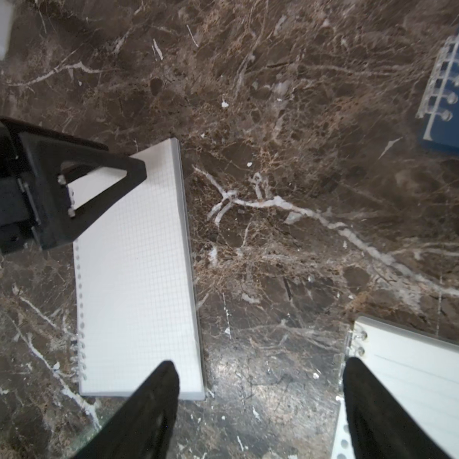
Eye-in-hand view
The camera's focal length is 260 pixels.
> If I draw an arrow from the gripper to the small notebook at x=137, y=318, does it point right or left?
Left.
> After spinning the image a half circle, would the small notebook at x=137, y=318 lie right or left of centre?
Right.
